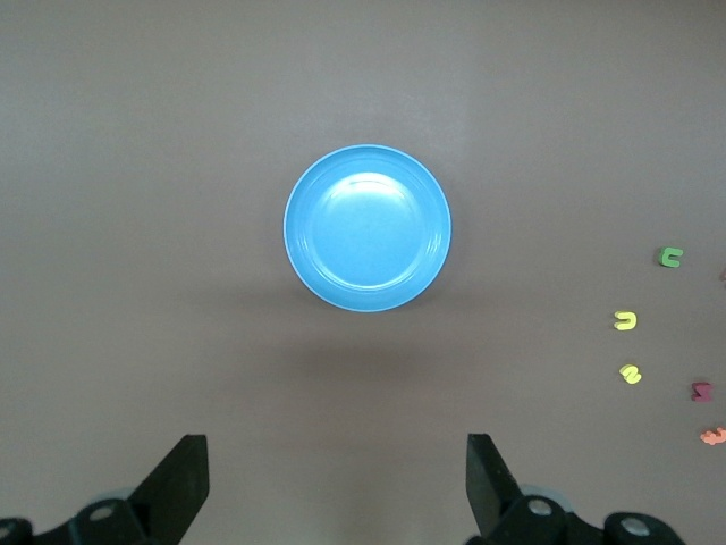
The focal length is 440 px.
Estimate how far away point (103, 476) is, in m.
0.595
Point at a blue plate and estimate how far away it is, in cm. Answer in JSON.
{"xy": [365, 227], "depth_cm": 53.2}
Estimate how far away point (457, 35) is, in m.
0.499
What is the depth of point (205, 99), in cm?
51.0
